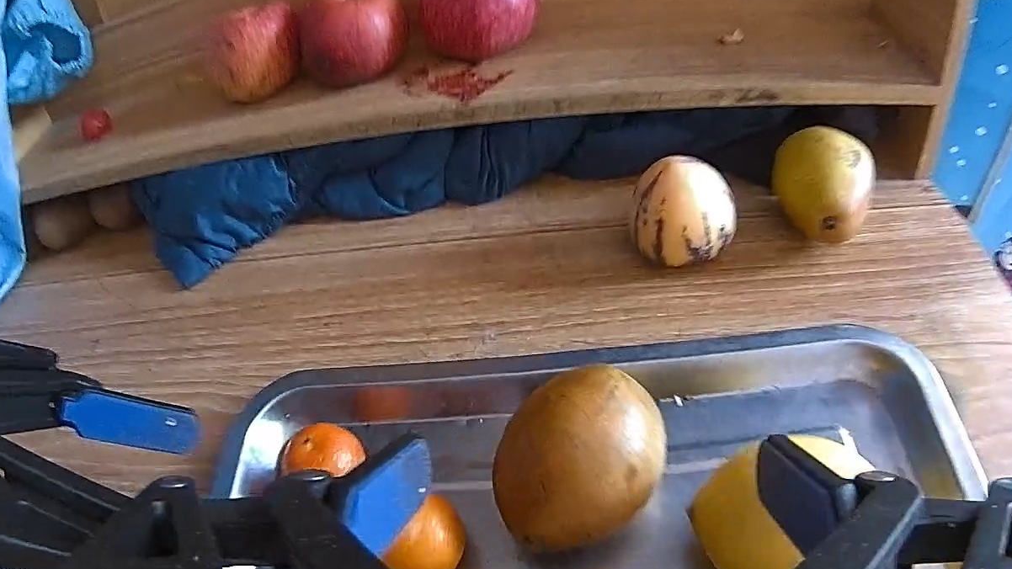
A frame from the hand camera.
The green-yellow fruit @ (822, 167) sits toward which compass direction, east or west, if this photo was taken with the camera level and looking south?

West

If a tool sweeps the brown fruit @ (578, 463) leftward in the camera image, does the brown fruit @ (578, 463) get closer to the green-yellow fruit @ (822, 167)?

No

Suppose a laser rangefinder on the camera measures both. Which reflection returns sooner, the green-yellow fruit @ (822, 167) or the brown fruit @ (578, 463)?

The brown fruit

